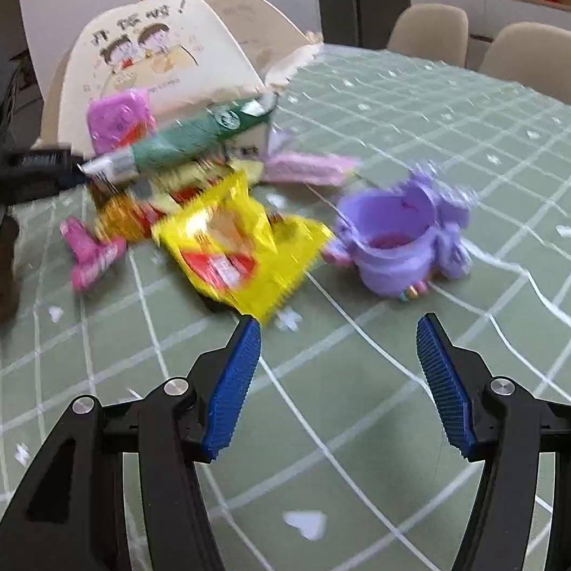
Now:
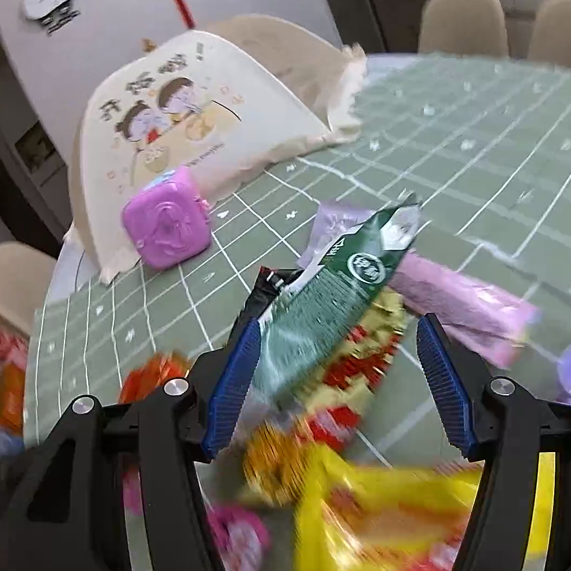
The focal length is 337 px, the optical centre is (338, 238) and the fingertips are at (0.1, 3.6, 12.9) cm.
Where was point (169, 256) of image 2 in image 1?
[114, 148]
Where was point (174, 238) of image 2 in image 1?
[122, 135]
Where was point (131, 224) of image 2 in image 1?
[92, 120]
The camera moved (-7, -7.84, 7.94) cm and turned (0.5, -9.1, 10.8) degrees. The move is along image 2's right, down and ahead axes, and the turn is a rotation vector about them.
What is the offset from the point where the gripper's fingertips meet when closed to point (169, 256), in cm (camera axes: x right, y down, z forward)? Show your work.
Match in image 1: (114, 148)
Lens distortion: too large to triangulate
Depth ≈ 31.4 cm
Right of the camera ≈ -17.3 cm
Down from the camera ≈ 1.8 cm
From the fingertips = (right, down, depth) − fingertips = (-17.3, 1.8, 31.4) − (0.1, 3.6, 12.9) = (-17.4, -1.8, 18.5) cm
Would the fingertips close on that exact spot? no
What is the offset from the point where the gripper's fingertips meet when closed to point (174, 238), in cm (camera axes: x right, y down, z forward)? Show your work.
Match in image 1: (122, 135)
Lens distortion: too large to triangulate
Depth ≈ 30.7 cm
Right of the camera ≈ -16.3 cm
Down from the camera ≈ 0.0 cm
From the fingertips = (right, down, depth) − fingertips = (-16.3, 0.0, 30.7) − (0.1, 3.6, 12.9) = (-16.4, -3.6, 17.8) cm
Would the fingertips close on that exact spot? no
